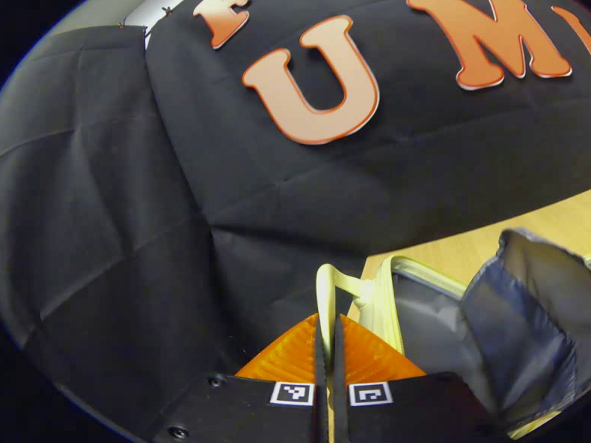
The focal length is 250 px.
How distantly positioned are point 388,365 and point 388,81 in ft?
1.585

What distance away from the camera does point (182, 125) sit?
0.564 metres

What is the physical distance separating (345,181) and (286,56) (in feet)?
1.131

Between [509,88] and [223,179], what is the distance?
2.413ft

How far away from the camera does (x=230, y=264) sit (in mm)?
672

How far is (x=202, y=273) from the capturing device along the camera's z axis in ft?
1.942

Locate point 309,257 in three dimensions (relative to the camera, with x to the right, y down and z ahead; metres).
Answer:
(0.036, 0.110, 0.645)

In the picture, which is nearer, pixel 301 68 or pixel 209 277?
pixel 301 68

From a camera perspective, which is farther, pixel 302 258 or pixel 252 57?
pixel 302 258

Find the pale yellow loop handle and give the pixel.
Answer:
[325,287]

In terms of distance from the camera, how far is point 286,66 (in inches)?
15.94

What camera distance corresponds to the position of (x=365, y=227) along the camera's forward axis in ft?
1.835

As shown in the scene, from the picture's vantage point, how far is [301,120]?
17.88 inches

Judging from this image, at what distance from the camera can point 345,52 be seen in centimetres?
34.4

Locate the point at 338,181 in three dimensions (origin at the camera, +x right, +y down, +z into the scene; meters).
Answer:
(0.096, -0.101, 0.527)

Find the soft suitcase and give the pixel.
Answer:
(431, 325)

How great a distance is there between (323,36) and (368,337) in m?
0.529

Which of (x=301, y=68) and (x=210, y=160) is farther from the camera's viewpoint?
(x=210, y=160)

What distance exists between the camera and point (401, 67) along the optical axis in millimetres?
335
